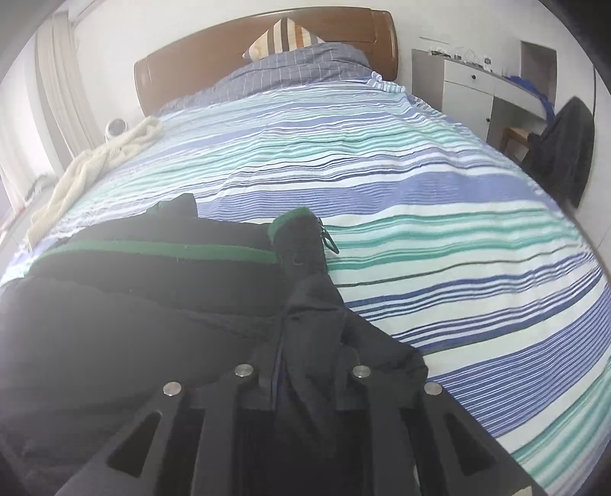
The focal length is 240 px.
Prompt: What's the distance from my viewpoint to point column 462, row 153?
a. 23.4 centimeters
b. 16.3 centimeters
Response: a.

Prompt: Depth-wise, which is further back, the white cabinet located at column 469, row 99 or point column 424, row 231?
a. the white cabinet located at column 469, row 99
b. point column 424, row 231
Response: a.

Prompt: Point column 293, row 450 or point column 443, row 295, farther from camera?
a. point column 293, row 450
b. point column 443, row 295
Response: b.

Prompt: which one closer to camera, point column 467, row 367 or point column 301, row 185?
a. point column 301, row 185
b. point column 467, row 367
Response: b.

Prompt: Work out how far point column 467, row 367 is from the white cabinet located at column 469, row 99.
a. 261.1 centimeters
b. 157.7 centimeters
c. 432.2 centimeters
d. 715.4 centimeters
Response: b.

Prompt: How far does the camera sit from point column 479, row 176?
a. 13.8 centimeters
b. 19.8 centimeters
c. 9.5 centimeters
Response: b.

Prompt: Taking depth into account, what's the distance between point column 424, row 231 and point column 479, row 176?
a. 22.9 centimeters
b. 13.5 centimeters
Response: b.

